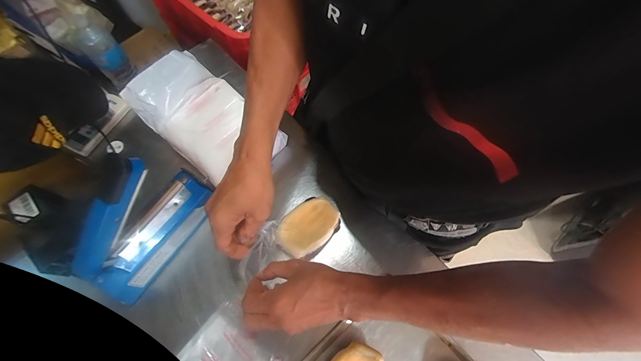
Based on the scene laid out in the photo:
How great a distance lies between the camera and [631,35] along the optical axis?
4.24 inches

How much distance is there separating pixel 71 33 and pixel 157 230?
744 mm

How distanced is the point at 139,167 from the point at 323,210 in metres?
0.266

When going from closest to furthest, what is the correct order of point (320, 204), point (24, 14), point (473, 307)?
point (473, 307) < point (320, 204) < point (24, 14)

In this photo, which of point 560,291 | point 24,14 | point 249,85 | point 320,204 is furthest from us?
point 24,14

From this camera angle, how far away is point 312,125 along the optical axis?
19.90 inches

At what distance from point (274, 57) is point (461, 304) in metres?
0.323

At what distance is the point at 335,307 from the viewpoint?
325mm

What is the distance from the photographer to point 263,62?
324mm

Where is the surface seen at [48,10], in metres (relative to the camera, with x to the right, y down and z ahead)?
(-0.716, -0.448, 0.751)

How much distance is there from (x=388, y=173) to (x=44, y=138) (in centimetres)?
50.1

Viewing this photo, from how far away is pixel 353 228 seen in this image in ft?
1.615

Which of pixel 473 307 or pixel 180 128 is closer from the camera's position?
pixel 473 307

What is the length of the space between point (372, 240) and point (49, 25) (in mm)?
989

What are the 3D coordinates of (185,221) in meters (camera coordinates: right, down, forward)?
(-0.218, 0.067, 0.459)

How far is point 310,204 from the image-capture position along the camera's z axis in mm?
475

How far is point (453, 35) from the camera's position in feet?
0.549

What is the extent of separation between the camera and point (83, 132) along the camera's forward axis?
550 mm

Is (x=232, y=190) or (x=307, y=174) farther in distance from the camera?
(x=307, y=174)

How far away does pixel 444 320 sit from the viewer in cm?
28.1

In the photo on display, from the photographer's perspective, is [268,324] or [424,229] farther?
[424,229]

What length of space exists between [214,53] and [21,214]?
0.461 m

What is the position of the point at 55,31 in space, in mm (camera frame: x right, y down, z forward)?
(-711, -400, 764)
